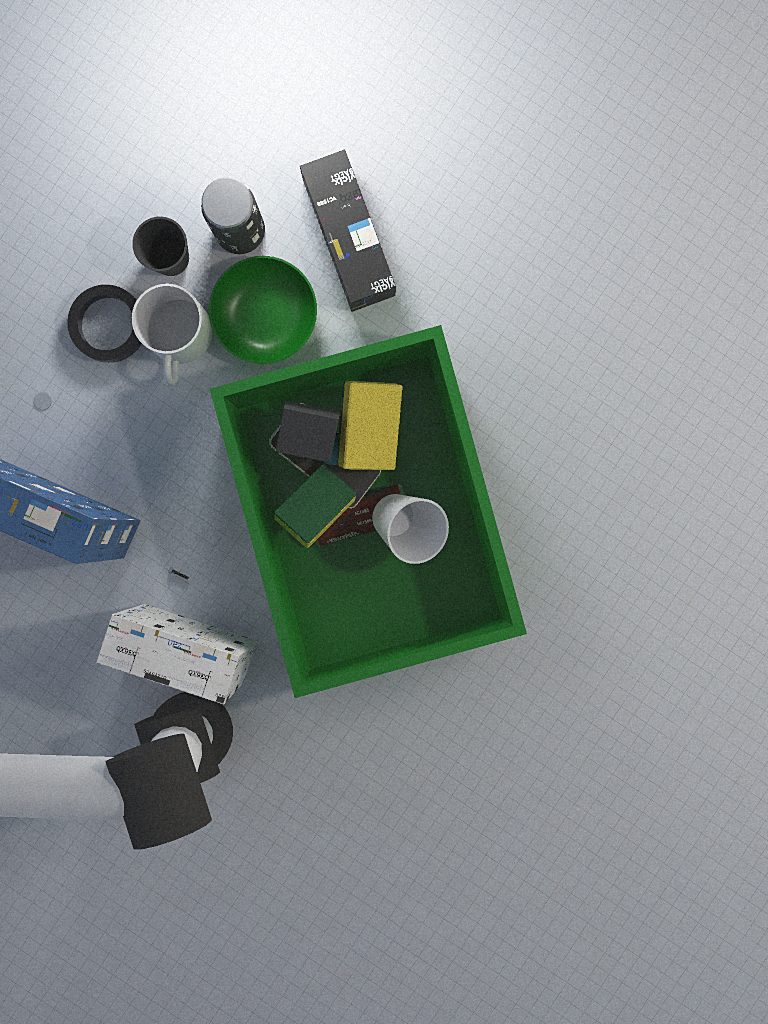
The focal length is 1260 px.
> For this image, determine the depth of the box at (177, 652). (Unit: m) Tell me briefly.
Roughly 1.53 m.
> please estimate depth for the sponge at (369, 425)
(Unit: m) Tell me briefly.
That's 1.60 m.
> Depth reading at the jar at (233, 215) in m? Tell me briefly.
Depth: 1.60 m.
